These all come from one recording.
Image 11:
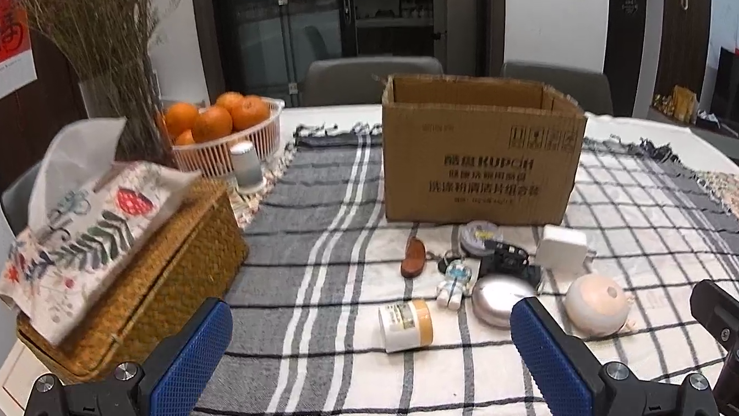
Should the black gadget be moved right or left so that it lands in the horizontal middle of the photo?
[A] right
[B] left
[B]
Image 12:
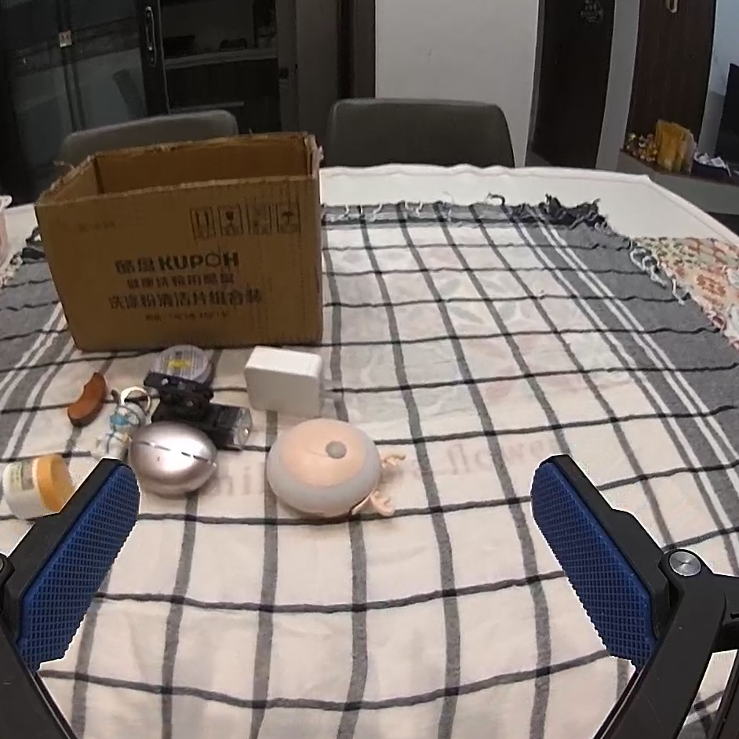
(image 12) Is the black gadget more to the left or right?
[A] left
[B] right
[A]
